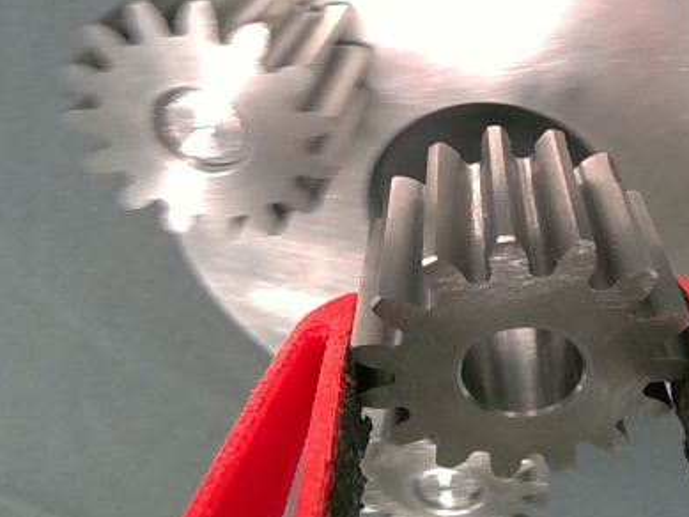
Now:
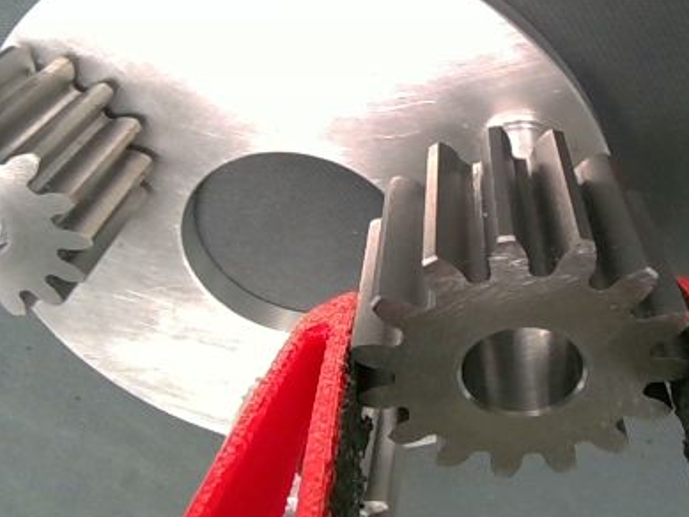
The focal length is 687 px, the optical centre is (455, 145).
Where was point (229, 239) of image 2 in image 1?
hidden
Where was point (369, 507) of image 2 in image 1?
[534, 486]
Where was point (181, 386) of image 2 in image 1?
hidden
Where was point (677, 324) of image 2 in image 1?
on the gripper
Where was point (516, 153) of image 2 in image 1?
out of view
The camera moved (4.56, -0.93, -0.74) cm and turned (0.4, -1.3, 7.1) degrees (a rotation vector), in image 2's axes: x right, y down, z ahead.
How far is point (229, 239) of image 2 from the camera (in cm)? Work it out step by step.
Same point in image 1: hidden, so can't triangulate
Estimated depth ≈ 15.7 cm
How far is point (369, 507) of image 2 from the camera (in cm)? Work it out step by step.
Same point in image 1: (534, 486)
Lens distortion: small
With the camera's turn undone = (534, 486) rotated by (-0.4, 1.3, -7.1) degrees = (592, 480)
Disparity in x = 592 - 369 = 223 px
Pixels from centre = 592 - 455 = 137 px
Depth = (focal length · move right - pixels from centre · move ahead) / disparity = (687 · 4.56 - 137 · (-0.74)) / 223 = (3132.72 - (-101.38)) / 223 = 3234.1 / 223 = 14.5 cm
